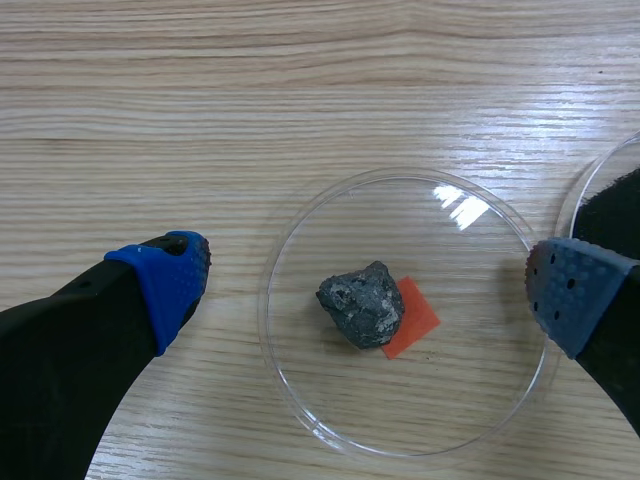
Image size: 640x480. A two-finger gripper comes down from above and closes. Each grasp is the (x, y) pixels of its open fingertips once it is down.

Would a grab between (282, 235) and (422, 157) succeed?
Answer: No

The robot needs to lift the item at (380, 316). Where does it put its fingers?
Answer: [[290, 279], [434, 331]]

